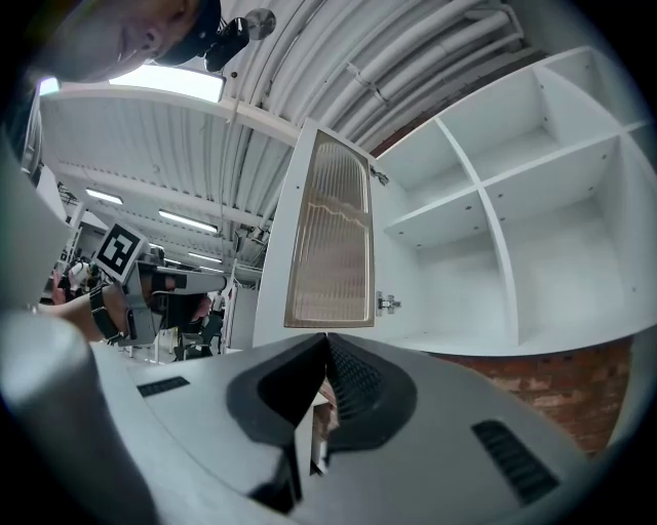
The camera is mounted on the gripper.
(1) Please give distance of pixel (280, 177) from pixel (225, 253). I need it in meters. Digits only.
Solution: 3.66
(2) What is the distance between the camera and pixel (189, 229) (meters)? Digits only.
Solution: 3.00
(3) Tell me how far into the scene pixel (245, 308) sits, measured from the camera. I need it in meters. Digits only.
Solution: 1.91
